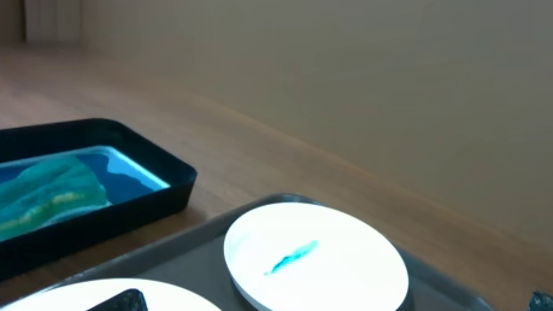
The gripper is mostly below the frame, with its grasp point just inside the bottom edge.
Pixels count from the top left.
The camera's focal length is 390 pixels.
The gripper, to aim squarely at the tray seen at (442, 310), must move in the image down.
